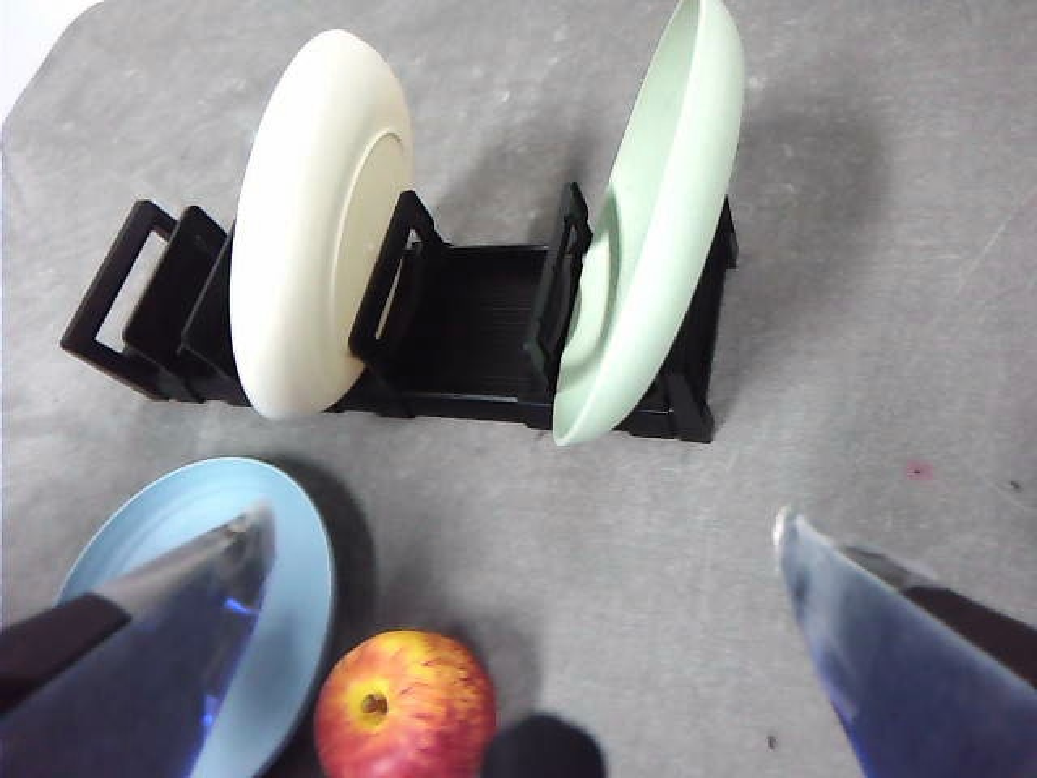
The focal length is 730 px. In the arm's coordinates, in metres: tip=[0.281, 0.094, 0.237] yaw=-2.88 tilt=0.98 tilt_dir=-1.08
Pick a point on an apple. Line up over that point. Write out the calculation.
Apple: at (405, 704)
Going straight down, the gripper lands at: (696, 720)
Error right in the picture ≈ -0.107 m
Error up in the picture ≈ 0.001 m
Picture right, in the arm's axes = (cos(yaw), sin(yaw)) = (cos(-2.88), sin(-2.88)) = (-0.966, -0.259)
Picture up, in the arm's axes = (-sin(yaw), cos(yaw)) = (0.259, -0.966)
Move = error right * picture right + error up * picture up = -0.107 * (-0.966, -0.259) + 0.001 * (0.259, -0.966) = (0.104, 0.027) m
Goal = tip + move = (0.281, 0.094) + (0.104, 0.027) = (0.385, 0.121) m
Length of the move = sqrt(0.104^2 + 0.027^2) = 0.107 m
Already lined up (within 0.02 m)? 0.107 >= 0.02, so no
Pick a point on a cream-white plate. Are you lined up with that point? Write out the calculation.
Cream-white plate: at (318, 229)
Going straight down, the gripper lands at: (696, 720)
Error right in the picture ≈ -0.116 m
Error up in the picture ≈ 0.172 m
Picture right, in the arm's axes = (cos(yaw), sin(yaw)) = (cos(-2.88), sin(-2.88)) = (-0.966, -0.259)
Picture up, in the arm's axes = (-sin(yaw), cos(yaw)) = (0.259, -0.966)
Move = error right * picture right + error up * picture up = -0.116 * (-0.966, -0.259) + 0.172 * (0.259, -0.966) = (0.157, -0.136) m
Goal = tip + move = (0.281, 0.094) + (0.157, -0.136) = (0.438, -0.042) m
Length of the move = sqrt(0.157^2 + (-0.136)^2) = 0.208 m
Lined up (within 0.02 m)? 0.208 >= 0.02, so no
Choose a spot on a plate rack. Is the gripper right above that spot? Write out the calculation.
Plate rack: at (464, 324)
Going straight down, the gripper lands at: (696, 720)
Error right in the picture ≈ -0.114 m
Error up in the picture ≈ 0.228 m
Picture right, in the arm's axes = (cos(yaw), sin(yaw)) = (cos(-2.88), sin(-2.88)) = (-0.966, -0.259)
Picture up, in the arm's axes = (-sin(yaw), cos(yaw)) = (0.259, -0.966)
Move = error right * picture right + error up * picture up = -0.114 * (-0.966, -0.259) + 0.228 * (0.259, -0.966) = (0.169, -0.191) m
Goal = tip + move = (0.281, 0.094) + (0.169, -0.191) = (0.450, -0.097) m
Length of the move = sqrt(0.169^2 + (-0.191)^2) = 0.255 m
Lined up (within 0.02 m)? 0.255 >= 0.02, so no
